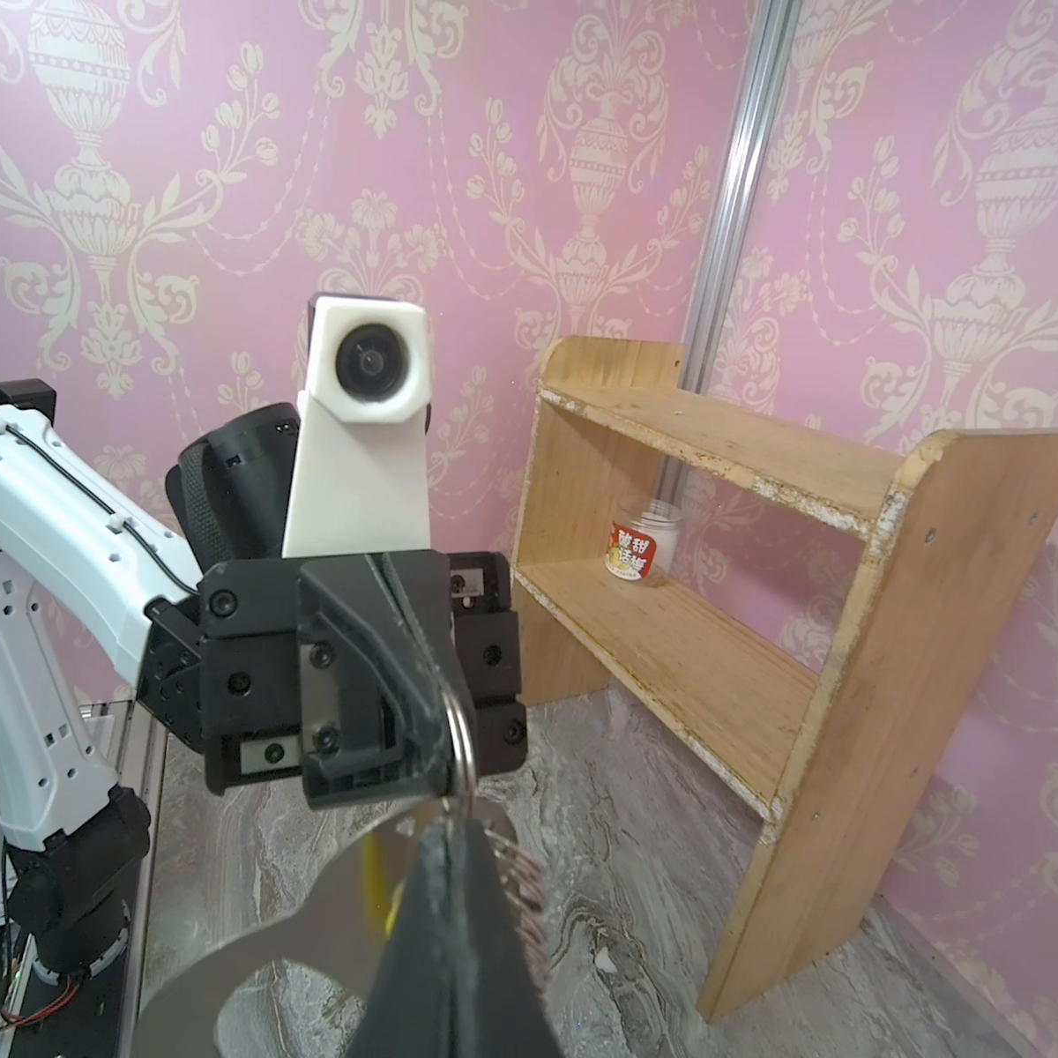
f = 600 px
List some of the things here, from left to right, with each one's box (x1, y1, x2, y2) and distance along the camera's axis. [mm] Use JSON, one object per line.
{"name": "wooden shelf", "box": [516, 559, 816, 819], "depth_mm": 546}
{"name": "wooden shelf", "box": [540, 380, 901, 540], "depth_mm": 423}
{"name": "clear plastic jar", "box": [605, 497, 681, 584], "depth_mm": 723}

